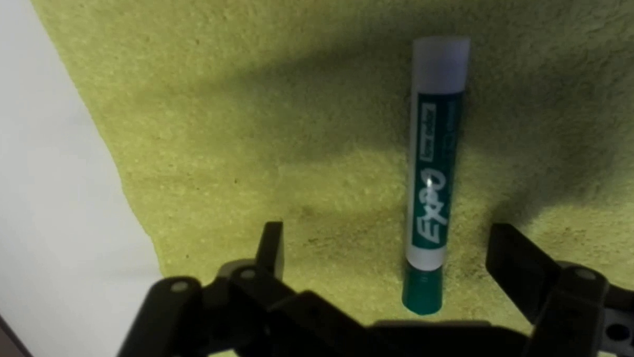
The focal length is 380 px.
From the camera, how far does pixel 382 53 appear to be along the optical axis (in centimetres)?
14.6

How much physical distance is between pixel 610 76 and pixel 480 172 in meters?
0.054

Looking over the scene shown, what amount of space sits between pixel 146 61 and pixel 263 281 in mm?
111

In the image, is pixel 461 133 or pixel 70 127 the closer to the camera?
pixel 461 133

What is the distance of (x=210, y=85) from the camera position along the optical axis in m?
0.164

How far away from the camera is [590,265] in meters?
0.169

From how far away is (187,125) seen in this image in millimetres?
174

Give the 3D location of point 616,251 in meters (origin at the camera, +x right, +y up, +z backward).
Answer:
(0.127, -0.031, -0.164)

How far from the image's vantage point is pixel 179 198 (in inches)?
7.60

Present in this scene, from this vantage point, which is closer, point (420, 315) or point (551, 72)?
point (551, 72)

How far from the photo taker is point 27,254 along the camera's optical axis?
23.5 centimetres

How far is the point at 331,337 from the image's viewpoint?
8.2cm

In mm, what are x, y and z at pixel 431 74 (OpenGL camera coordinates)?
(40, 37, -137)

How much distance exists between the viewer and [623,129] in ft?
0.468

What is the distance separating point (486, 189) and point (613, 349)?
6.9 centimetres

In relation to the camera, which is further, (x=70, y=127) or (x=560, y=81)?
(x=70, y=127)

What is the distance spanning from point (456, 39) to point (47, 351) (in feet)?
1.100
